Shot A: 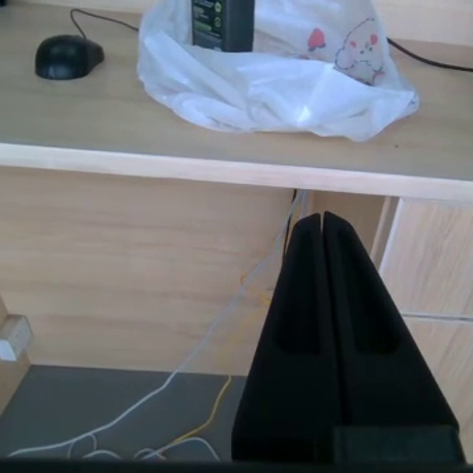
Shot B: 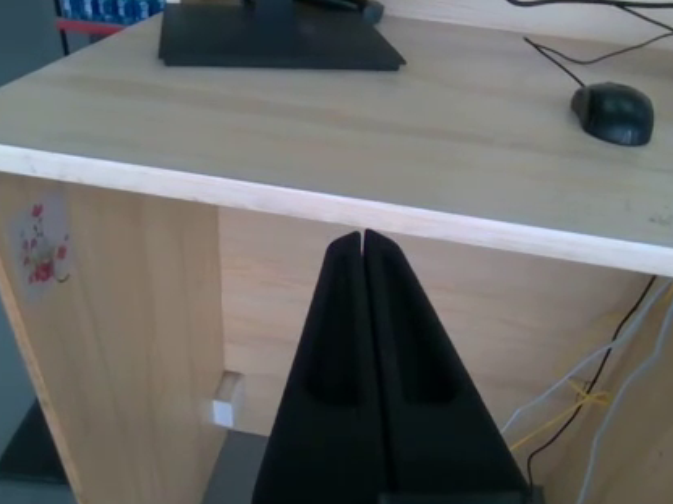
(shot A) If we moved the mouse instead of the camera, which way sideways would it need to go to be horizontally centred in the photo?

right

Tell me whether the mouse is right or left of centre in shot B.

right

